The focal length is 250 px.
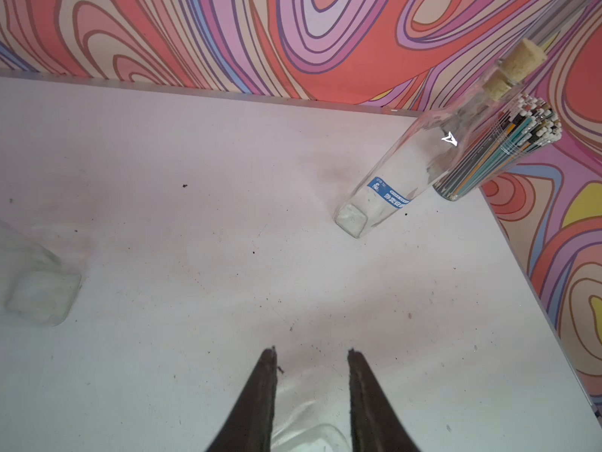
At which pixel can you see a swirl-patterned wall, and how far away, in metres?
(259,38), 0.392 metres

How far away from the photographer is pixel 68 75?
366 millimetres

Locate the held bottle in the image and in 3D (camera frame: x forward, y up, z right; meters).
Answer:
[310,435], at (0.273, -0.210, 0.010)

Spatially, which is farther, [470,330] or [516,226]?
[516,226]

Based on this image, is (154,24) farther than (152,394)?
Yes

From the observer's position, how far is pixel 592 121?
0.440 metres

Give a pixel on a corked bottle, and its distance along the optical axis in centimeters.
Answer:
(411,168), 26.5 centimeters

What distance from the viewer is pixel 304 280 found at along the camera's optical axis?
13.59 inches

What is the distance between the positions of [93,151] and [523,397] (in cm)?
69.8

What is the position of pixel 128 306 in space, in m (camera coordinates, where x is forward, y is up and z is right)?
(0.272, -0.079, -0.181)

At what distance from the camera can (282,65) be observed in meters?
0.438

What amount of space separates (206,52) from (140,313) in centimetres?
35.7

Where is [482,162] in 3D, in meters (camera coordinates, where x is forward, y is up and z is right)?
(0.423, 0.103, 0.313)

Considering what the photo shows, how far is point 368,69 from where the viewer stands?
1.603 ft

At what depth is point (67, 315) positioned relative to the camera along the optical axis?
0.835 feet

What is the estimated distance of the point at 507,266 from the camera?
48.8 centimetres

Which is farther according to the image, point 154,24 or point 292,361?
point 154,24

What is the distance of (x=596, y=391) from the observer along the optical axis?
0.468 meters

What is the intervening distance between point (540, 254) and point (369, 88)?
1.632 feet

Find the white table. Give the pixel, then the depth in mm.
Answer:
(180,164), 353 mm

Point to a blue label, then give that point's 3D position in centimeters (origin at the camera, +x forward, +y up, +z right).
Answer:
(387, 193), at (29.7, 3.7, 10.3)

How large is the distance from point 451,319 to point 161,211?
44.9 cm
